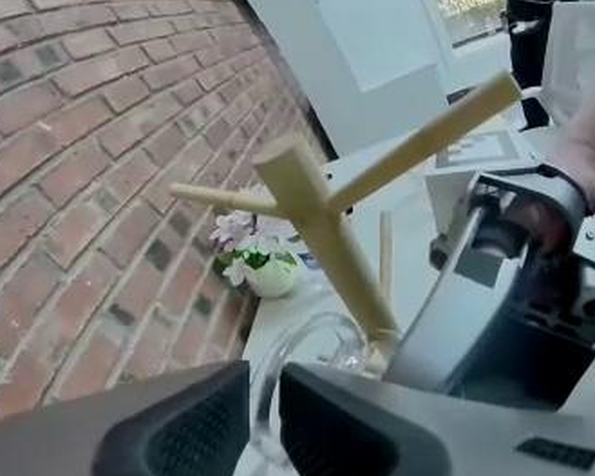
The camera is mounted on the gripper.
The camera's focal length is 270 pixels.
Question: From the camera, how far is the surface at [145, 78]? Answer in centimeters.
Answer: Looks like 44.1 centimeters.

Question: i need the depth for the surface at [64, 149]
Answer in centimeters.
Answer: About 28.0 centimeters from the camera.

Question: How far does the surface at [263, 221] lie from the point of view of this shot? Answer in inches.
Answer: I'd say 17.9 inches.

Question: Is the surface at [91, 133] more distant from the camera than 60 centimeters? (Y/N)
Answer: N

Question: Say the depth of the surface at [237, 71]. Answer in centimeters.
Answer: Close to 81.1 centimeters.

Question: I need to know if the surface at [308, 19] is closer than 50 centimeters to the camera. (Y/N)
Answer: N

